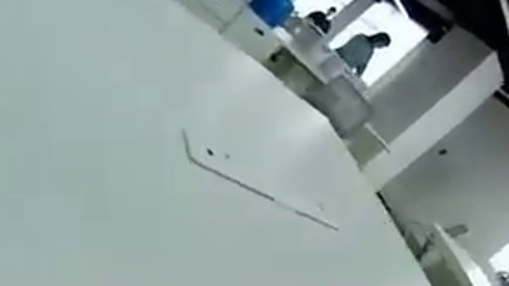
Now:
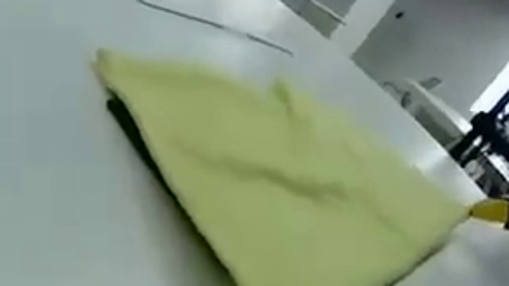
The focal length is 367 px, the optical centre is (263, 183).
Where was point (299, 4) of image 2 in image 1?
[350, 123]
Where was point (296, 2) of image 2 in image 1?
[346, 118]
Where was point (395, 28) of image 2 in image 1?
[435, 165]
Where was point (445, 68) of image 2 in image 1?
[475, 216]
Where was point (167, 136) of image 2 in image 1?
out of view
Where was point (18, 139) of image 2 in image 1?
out of view
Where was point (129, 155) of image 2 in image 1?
out of view
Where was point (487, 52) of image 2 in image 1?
out of view
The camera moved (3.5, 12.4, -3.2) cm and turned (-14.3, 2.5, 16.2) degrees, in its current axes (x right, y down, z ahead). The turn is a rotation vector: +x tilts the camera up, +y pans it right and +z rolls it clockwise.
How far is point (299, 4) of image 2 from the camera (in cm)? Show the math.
Match in image 1: (350, 123)
Lens distortion: too large to triangulate
Depth ≈ 258.0 cm
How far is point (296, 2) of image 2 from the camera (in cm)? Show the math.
Match in image 1: (346, 118)
Lens distortion: too large to triangulate
Depth ≈ 257.9 cm
